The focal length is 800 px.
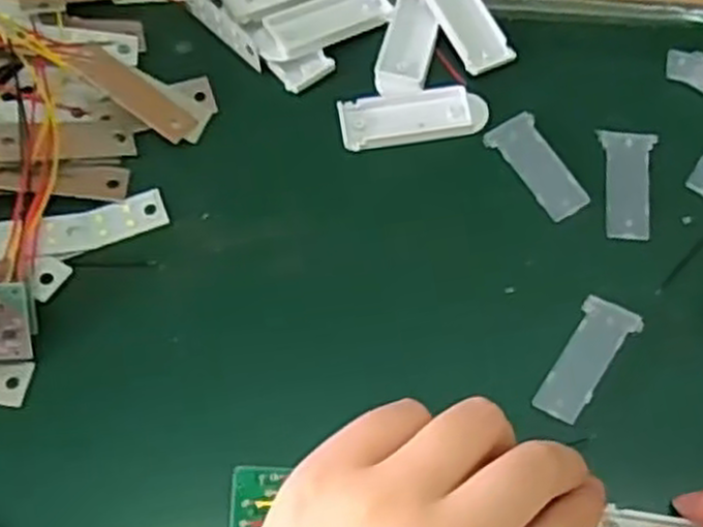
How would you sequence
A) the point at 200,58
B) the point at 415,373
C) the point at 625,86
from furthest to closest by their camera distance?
the point at 200,58 > the point at 625,86 > the point at 415,373

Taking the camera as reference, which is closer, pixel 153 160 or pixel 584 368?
pixel 584 368

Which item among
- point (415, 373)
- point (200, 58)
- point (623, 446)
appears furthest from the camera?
point (200, 58)

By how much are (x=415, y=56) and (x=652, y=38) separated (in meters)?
0.100

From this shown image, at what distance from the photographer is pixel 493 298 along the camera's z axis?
295 millimetres

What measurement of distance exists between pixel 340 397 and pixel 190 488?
60 mm

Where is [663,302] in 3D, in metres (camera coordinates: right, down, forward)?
(0.114, 0.013, 0.282)

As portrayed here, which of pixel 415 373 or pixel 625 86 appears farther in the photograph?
pixel 625 86

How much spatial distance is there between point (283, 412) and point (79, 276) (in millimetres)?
89

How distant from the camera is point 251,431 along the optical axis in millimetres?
295

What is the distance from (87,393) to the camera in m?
0.300

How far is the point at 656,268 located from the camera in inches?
11.41

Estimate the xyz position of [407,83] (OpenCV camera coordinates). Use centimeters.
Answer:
(2.5, -7.2, 33.9)

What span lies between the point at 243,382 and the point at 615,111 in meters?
0.180

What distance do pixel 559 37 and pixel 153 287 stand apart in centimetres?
19.1

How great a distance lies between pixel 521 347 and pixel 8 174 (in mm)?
197

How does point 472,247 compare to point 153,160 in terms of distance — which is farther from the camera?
point 153,160

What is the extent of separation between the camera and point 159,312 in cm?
31.1

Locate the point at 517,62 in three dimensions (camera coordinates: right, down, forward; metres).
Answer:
(0.069, -0.082, 0.338)

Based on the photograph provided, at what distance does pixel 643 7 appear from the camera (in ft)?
1.127

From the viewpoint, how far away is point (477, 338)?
0.948ft

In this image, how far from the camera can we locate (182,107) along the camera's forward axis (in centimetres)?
34.1

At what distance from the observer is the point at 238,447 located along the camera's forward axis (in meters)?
0.292
